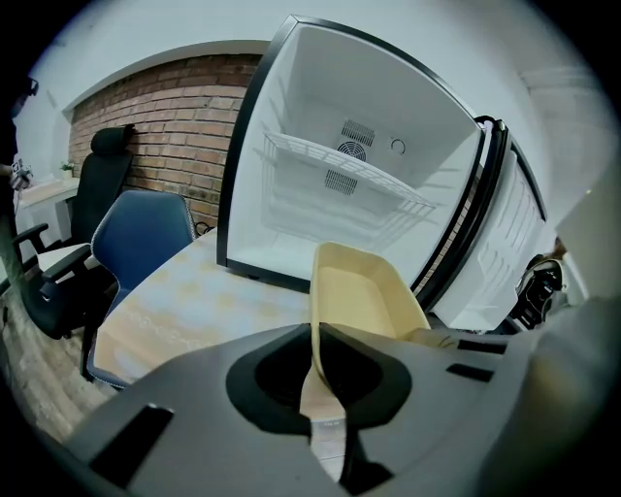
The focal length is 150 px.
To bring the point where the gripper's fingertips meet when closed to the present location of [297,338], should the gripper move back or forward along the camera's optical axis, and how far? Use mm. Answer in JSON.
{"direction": "back", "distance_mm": 25}

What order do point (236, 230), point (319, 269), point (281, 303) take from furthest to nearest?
point (281, 303), point (236, 230), point (319, 269)

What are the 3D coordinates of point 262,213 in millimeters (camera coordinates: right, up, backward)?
(-129, 98, -365)

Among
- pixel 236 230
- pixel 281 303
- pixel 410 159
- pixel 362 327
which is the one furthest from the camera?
pixel 410 159

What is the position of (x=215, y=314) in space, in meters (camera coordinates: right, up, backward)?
(-0.150, -0.100, -0.196)

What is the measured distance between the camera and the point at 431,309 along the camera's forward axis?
251 millimetres

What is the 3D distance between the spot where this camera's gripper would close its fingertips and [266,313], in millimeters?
159

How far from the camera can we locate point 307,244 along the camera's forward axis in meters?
0.41

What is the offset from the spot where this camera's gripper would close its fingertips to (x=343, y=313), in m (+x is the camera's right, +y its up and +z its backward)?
(0.028, -0.016, -0.043)

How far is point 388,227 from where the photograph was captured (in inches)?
16.11

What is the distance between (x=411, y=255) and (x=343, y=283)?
0.741 feet

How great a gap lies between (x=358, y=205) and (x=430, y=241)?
0.741ft

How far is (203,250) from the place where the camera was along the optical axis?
0.31 meters

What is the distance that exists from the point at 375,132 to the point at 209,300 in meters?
0.55

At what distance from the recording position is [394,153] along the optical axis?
348 mm

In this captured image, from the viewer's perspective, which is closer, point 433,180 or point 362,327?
point 362,327

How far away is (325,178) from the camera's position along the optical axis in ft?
1.26

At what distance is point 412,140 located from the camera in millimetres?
314

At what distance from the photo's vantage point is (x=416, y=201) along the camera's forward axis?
293mm

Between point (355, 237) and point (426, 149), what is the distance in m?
0.34

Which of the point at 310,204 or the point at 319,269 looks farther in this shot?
the point at 310,204

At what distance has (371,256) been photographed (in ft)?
0.63

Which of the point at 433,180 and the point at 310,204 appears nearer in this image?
the point at 433,180

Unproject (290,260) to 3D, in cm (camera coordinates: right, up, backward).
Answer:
(-4.5, -2.1, -30.8)

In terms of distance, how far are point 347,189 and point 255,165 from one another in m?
0.27

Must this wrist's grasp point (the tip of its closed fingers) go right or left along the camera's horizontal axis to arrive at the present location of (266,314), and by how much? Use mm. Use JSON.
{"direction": "left", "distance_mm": 85}

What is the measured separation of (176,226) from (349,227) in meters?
0.60
